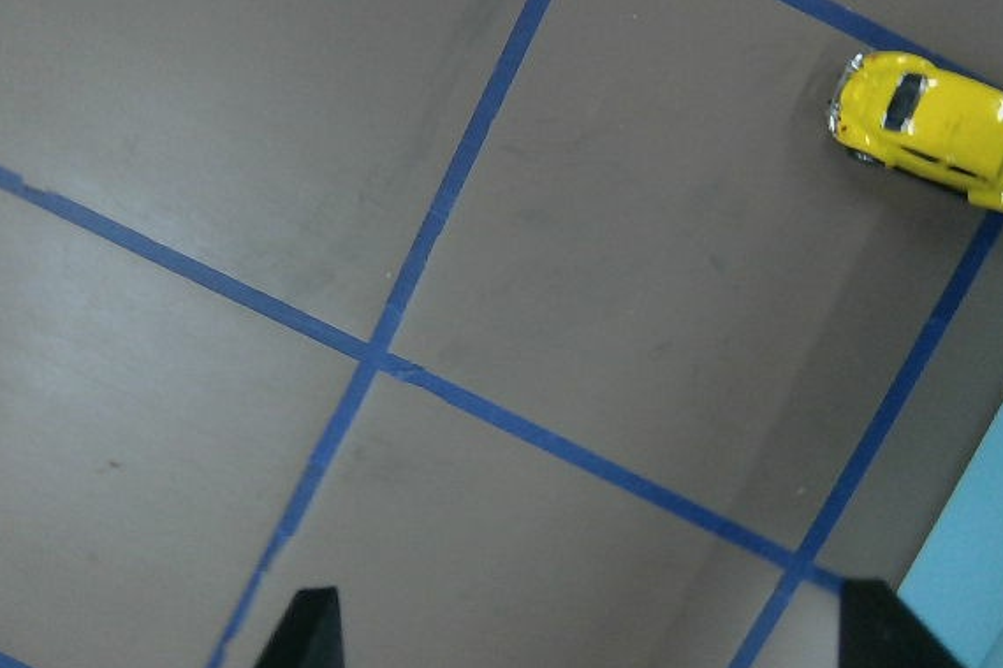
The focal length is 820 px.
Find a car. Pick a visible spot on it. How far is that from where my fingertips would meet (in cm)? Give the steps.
Where the fingertips would meet: pixel (584, 602), depth ≈ 16.0 cm
Car: pixel (901, 113), depth ≈ 35.6 cm
Forward = object depth - fingertip depth = 35.6 - 16.0 = 19.6 cm
Right of the fingertips ≈ 15.2 cm
Down from the fingertips ≈ -14.2 cm
Total distance = √(forward² + right² + down²) = √(19.6² + 15.2² + (-14.2)²) = 28.6 cm
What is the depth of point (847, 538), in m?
0.412
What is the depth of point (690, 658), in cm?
42.4
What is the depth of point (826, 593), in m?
0.416
